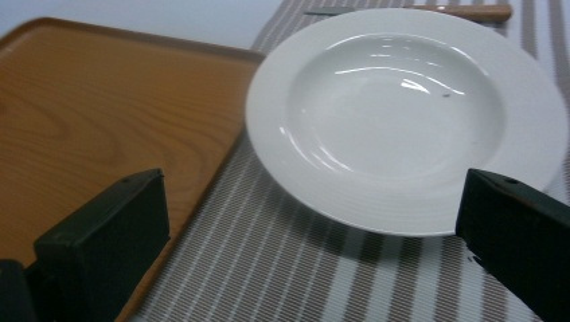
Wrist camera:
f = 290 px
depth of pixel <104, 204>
6.7 centimeters

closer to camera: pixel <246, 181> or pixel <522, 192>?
pixel <522, 192>

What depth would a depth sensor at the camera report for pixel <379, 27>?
25.8 centimeters

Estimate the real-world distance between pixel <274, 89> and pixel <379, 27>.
11.4 centimeters

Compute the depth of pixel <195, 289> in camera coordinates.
18.6 centimeters

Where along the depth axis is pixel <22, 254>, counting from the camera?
21.1 centimeters

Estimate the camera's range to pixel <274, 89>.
23.2 centimeters

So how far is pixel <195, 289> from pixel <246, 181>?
8.2 centimeters

